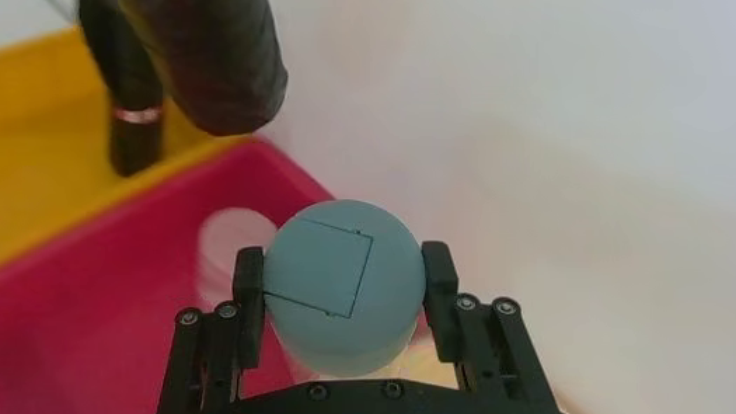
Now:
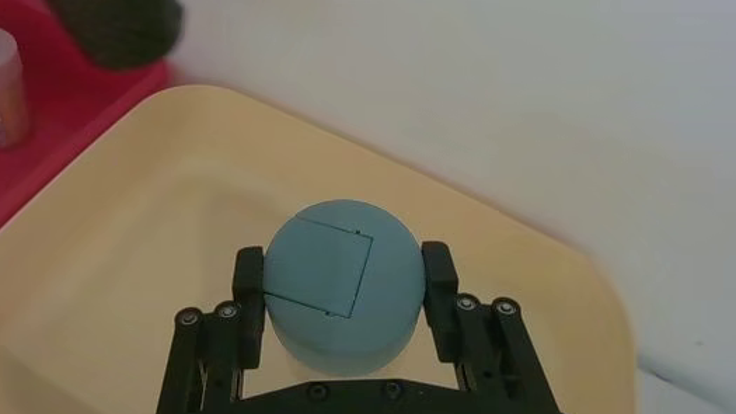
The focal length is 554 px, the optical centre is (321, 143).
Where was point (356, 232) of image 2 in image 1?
moved
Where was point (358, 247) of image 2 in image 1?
moved
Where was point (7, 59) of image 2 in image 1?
hidden
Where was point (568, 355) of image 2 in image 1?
out of view
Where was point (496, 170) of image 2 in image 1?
out of view
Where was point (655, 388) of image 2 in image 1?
out of view
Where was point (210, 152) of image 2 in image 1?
hidden
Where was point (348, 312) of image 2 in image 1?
moved
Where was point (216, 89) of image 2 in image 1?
hidden
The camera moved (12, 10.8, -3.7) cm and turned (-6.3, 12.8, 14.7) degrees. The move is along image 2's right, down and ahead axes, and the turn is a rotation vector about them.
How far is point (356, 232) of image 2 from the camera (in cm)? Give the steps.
Match in image 1: it moved, so can't triangulate
Depth ≈ 16.9 cm
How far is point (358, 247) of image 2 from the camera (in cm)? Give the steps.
Match in image 1: it moved, so can't triangulate
Depth ≈ 16.6 cm
